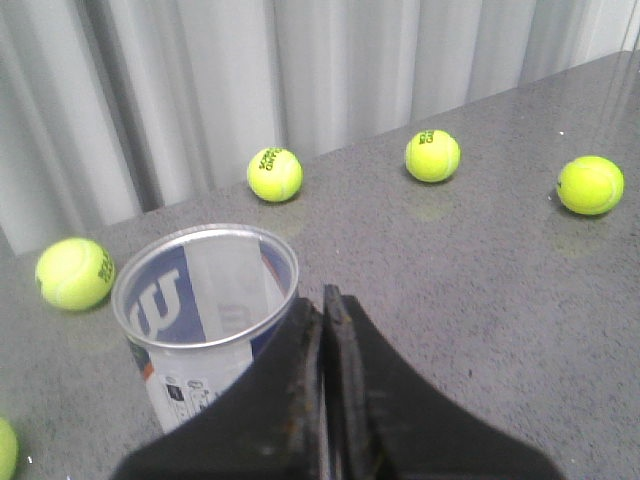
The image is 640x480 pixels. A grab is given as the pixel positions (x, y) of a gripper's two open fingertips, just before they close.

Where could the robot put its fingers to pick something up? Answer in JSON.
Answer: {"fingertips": [[397, 153], [469, 160]]}

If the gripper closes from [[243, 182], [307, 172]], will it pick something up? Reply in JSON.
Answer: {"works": true}

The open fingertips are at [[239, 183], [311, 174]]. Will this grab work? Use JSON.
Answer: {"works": true}

